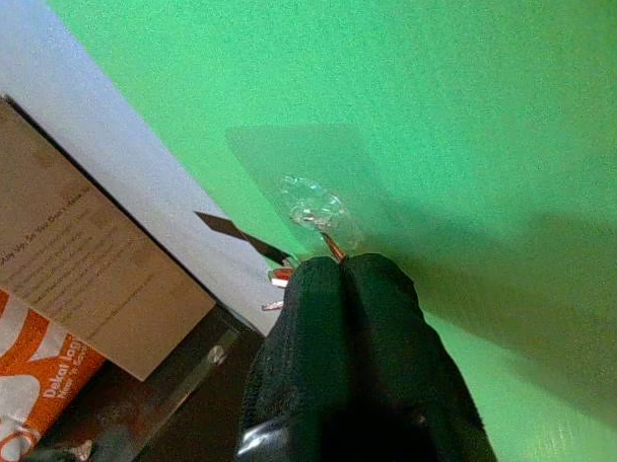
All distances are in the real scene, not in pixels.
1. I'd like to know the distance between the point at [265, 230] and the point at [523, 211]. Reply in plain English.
10.1 centimeters
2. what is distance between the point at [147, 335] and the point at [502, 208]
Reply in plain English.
59.7 centimeters
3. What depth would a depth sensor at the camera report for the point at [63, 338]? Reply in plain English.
Maybe 61.9 centimeters.
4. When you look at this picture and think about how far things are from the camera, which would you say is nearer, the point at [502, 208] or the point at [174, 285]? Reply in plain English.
Closer: the point at [502, 208]
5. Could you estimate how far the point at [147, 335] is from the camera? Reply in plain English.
About 57.8 centimeters.
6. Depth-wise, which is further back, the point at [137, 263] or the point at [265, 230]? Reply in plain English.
The point at [137, 263] lies farther out.
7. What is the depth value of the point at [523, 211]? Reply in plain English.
About 6.3 centimeters.
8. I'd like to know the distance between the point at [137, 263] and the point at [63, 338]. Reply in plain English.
roughly 20.0 centimeters
